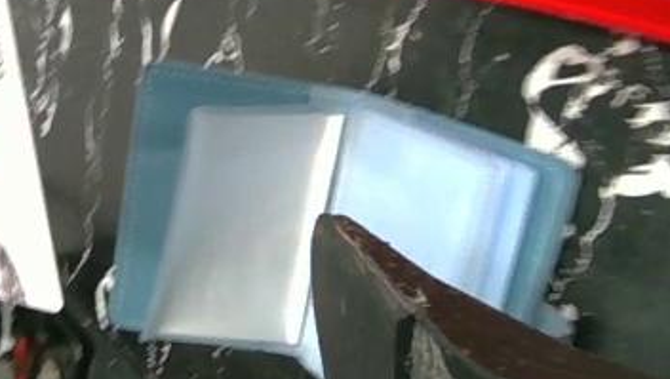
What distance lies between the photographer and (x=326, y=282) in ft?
0.462

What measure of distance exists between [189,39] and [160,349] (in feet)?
0.495

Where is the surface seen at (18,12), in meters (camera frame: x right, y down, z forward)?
(-0.200, -0.112, 0.491)

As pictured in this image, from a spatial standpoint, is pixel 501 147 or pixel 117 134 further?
pixel 117 134

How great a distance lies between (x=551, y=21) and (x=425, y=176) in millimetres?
59

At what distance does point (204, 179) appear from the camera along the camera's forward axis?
282 millimetres

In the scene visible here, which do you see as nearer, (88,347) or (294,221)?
(294,221)

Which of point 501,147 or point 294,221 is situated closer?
point 501,147

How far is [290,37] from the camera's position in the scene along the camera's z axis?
32.0 cm

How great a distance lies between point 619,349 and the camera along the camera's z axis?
0.241 metres

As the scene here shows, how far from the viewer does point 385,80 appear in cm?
29.1

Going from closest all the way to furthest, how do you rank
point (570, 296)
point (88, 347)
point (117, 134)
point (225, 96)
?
point (570, 296), point (225, 96), point (117, 134), point (88, 347)

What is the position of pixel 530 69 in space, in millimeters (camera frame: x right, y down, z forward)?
(55, -35, 253)

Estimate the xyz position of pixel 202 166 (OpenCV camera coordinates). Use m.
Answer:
(-0.046, -0.008, 0.280)

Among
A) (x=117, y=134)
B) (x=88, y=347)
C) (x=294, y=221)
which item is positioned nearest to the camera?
(x=294, y=221)

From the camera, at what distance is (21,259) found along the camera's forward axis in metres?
0.198

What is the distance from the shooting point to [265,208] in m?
0.294

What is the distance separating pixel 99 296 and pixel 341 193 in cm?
19.8

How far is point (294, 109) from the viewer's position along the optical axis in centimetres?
28.6

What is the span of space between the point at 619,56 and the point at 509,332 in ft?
0.519

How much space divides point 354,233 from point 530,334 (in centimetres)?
4.1

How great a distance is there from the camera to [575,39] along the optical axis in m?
0.243

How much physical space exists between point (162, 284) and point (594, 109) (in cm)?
15.0
